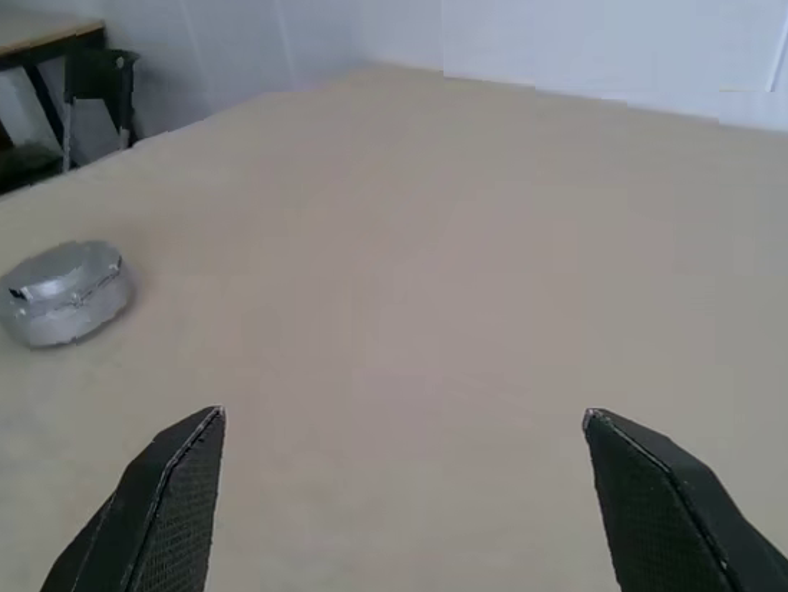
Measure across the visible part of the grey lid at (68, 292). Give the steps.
True size ≈ 9.2 cm
Endpoints: (0, 323), (124, 267)
Size in the image = sqrt((124 - 0)^2 + (323 - 267)^2) = 136 px
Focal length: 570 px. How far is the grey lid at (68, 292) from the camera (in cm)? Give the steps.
Depth = focal length * true size / size in the image = 570 * 9.2 / 136 = 38.6 cm
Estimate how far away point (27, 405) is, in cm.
35.5
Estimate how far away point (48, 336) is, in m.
0.390
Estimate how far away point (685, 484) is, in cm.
7.7
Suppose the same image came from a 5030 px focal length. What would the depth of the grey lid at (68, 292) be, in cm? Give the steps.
Depth = focal length * true size / size in the image = 5030 * 9.2 / 136 = 340.3 cm
